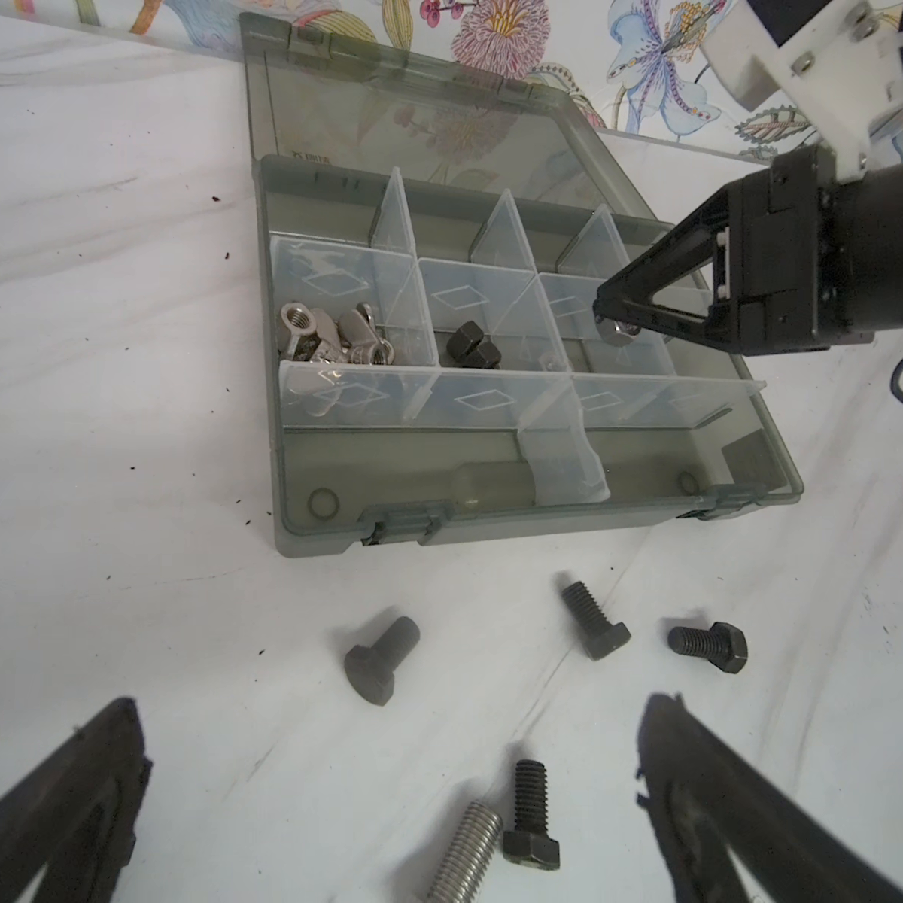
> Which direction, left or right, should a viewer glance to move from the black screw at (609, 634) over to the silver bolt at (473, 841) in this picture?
Left.
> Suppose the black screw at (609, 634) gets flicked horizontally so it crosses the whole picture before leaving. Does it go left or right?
Left.
